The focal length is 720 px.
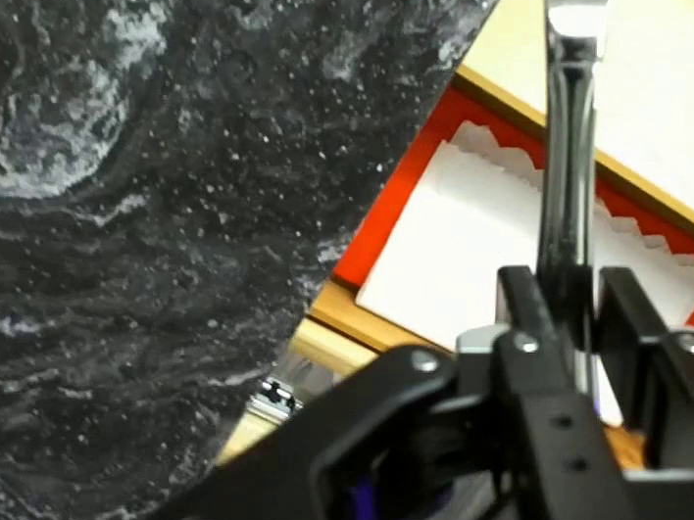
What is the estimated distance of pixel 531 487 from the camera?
0.086 metres

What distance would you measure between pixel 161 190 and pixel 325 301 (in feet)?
0.479

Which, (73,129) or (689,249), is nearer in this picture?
(73,129)

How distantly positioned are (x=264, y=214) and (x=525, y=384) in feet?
0.575

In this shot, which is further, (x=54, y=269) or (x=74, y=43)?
(x=54, y=269)

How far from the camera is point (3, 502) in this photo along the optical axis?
311mm

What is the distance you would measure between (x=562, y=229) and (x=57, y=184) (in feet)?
0.610

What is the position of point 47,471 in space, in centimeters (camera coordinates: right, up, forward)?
(-11.8, -8.4, 30.7)

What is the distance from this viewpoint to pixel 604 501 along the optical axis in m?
0.080

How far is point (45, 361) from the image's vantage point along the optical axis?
292mm

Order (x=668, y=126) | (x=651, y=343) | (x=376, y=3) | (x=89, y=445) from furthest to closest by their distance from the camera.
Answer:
(x=668, y=126)
(x=89, y=445)
(x=376, y=3)
(x=651, y=343)

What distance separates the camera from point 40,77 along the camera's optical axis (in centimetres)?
25.9

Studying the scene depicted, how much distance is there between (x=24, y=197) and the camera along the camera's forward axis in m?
0.272

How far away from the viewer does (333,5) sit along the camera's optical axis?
25.1 centimetres

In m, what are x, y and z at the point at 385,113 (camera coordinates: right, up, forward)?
(0.014, 0.054, 0.262)

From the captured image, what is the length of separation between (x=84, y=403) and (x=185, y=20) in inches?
6.00

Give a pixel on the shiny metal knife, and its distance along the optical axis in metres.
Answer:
(568,156), 0.160 metres

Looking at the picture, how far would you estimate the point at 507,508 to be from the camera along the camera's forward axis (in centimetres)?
9.2
